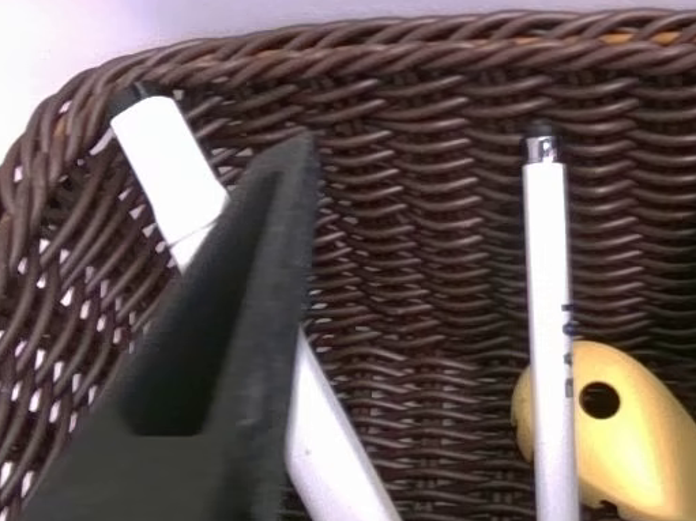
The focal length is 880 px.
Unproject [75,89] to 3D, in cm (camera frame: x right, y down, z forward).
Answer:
(-6.3, -4.1, 21.3)

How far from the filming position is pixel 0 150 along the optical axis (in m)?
0.278

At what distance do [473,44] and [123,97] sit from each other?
8.3 centimetres

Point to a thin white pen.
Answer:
(550, 354)

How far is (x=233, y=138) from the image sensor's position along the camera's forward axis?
0.220 metres

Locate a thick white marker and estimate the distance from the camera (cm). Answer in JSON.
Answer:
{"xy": [179, 178], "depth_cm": 19.7}

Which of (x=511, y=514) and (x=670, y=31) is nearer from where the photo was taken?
(x=670, y=31)

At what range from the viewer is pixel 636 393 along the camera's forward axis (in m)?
0.214

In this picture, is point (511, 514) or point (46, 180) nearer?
point (46, 180)

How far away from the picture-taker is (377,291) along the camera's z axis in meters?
0.254

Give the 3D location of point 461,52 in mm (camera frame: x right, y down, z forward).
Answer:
(25, -46, 190)

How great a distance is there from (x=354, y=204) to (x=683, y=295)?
0.091m

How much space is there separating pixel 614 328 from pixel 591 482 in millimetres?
49

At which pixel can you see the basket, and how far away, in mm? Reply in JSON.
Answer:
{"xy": [410, 97], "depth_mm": 201}

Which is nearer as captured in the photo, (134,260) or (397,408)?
(134,260)

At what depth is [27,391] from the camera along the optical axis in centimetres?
19.0

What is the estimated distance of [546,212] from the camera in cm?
19.9

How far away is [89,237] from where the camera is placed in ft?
0.674

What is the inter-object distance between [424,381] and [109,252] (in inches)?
3.80

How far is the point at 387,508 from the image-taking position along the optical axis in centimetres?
19.8
